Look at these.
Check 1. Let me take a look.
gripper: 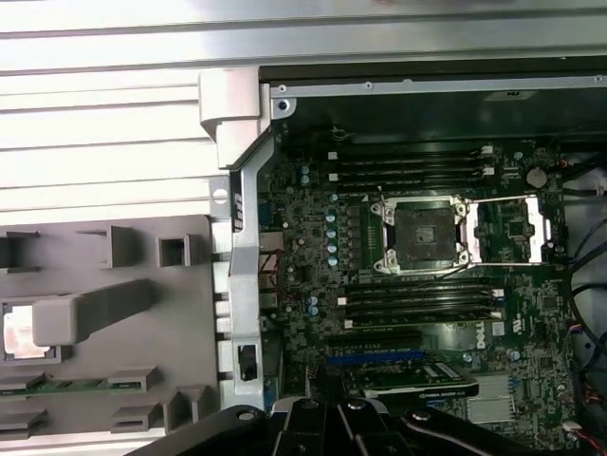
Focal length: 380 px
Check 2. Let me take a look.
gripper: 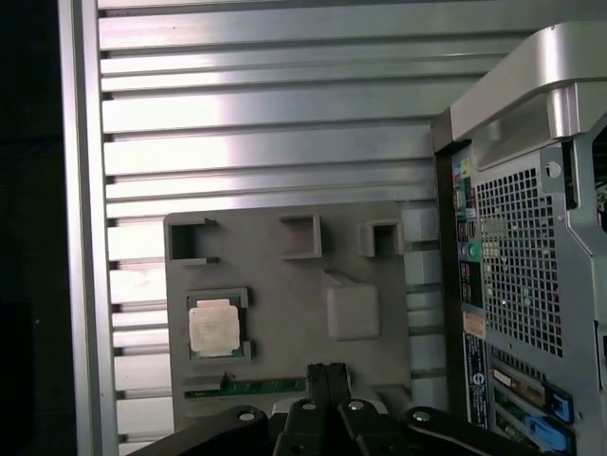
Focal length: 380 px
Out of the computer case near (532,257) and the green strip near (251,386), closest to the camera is the computer case.
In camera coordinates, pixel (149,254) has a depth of 35 centimeters.
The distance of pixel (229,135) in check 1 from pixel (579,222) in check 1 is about 37 centimeters.
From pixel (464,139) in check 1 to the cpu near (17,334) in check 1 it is 47 centimeters.
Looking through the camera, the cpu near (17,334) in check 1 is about 35 centimeters away.
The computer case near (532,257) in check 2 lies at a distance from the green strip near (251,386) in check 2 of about 24 centimeters.
